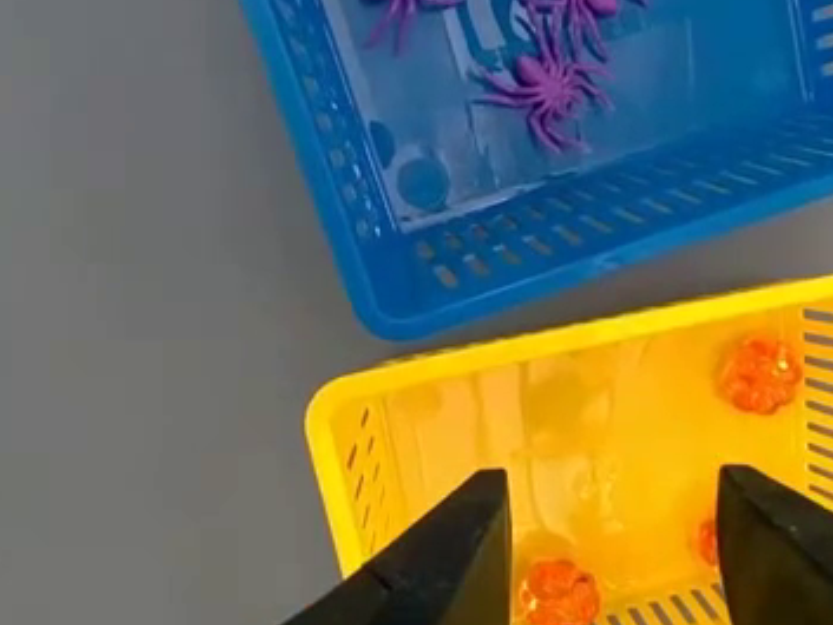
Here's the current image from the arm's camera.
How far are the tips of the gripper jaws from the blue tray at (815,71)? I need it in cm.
The gap is 15.8 cm.
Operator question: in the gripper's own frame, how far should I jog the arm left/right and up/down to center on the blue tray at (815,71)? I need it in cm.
To center the blue tray at (815,71) on the tool axis, the gripper moves 6.7 cm to the right and 6.3 cm up.
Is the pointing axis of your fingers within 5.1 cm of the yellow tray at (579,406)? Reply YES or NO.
YES
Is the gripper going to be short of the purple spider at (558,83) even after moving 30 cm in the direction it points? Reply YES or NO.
NO
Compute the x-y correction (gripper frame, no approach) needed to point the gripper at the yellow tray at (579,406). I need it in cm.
Shift 0.2 cm to the right and 2.6 cm down.
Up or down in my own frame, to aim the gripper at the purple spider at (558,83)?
It's up in the gripper's frame.
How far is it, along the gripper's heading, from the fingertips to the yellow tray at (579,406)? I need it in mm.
Something like 104 mm.
